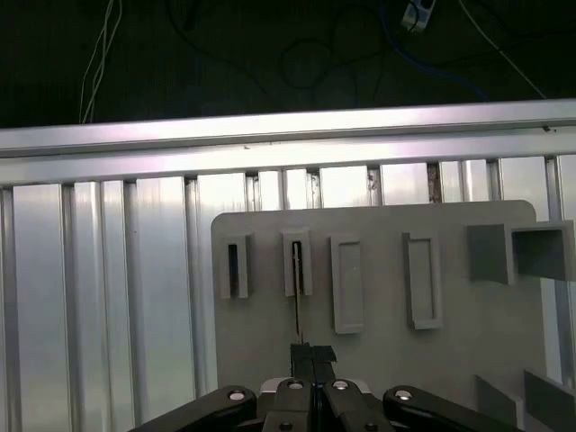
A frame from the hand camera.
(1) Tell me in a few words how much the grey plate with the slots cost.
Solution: Can't tell from the photo.
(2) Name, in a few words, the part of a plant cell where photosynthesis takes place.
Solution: The chloroplast.
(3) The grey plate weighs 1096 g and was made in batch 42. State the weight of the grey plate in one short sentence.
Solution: The grey plate weighs 1096 g.
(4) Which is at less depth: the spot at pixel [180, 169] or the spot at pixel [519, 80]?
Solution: The nearer one is the spot at pixel [180, 169].
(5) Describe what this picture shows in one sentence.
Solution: A black gripper reaches over a grey plate with raised rectangular slots, which sits on a ridged silver metal surface with a dark area and some cables beyond it.
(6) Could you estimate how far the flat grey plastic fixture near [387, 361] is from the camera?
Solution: I'd say 8.7 inches.
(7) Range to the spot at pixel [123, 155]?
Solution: That's 9.2 inches.
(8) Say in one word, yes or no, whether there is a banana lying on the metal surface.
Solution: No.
